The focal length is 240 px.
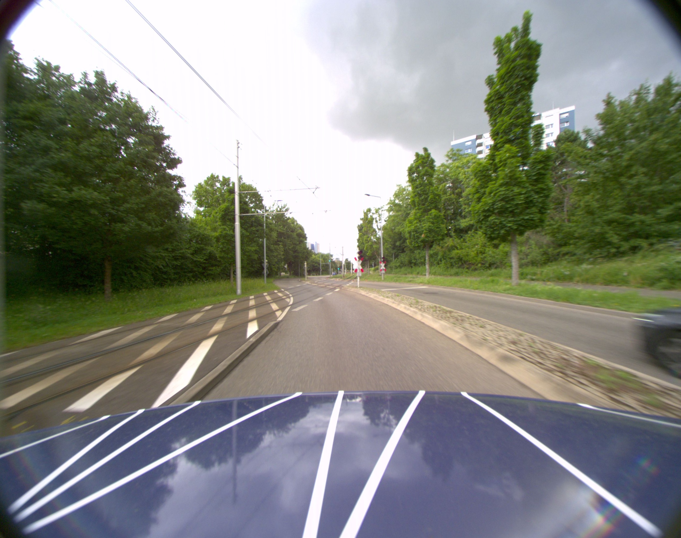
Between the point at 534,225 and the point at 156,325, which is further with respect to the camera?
the point at 534,225

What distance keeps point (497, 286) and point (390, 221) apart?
89.7 ft

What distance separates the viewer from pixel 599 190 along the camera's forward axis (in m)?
13.7

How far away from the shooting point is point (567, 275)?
44.1ft

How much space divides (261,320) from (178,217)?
27.9ft

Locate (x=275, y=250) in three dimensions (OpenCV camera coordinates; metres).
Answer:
(-12.25, -3.99, 44.50)

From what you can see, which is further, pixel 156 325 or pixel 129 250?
pixel 129 250

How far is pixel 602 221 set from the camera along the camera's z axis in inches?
525

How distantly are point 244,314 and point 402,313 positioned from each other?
617cm

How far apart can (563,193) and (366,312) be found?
37219 mm

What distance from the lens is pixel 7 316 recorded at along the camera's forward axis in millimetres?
8020

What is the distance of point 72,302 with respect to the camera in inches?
458

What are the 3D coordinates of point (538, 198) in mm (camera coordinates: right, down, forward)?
(8739, -3220, 10617)

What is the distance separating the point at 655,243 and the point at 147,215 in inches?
1018

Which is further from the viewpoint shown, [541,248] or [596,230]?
[541,248]

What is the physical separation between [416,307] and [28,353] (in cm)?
1038

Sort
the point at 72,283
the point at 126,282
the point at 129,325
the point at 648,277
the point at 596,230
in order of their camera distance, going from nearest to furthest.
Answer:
the point at 129,325 → the point at 648,277 → the point at 596,230 → the point at 72,283 → the point at 126,282

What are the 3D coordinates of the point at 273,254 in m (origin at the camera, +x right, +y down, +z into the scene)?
(-12.87, -3.18, 45.18)

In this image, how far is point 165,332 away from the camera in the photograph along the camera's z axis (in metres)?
6.90

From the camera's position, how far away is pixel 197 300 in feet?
46.5

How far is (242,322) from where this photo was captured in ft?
26.8

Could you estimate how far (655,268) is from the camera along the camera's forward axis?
1000 centimetres

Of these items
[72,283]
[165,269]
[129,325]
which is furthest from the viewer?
[165,269]
